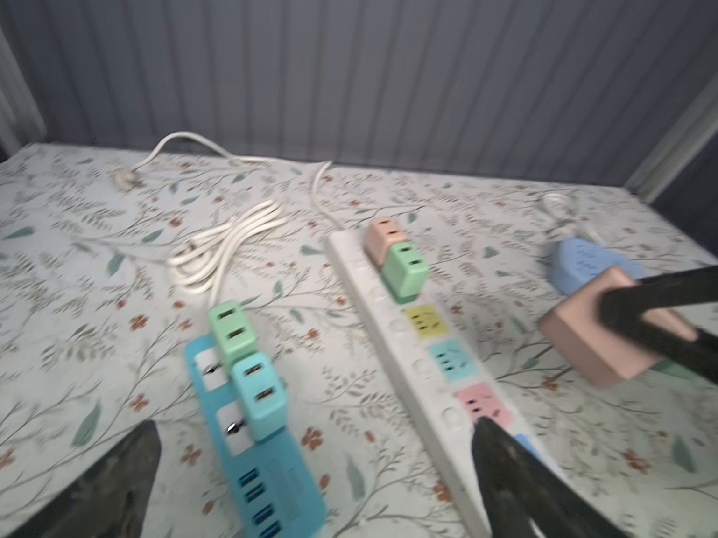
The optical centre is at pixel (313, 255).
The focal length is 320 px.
Question: Estimate the plug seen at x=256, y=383's position minus the fingertip point, component-wise along the camera axes x right, y down, z forward, in inches.
Answer: (-1.5, 1.0, 4.4)

